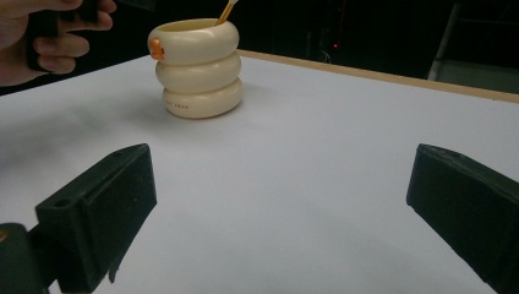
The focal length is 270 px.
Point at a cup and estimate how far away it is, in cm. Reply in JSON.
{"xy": [191, 45], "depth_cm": 26.6}
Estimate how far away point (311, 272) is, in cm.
15.5
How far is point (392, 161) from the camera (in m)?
0.24
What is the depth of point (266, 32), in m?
1.41
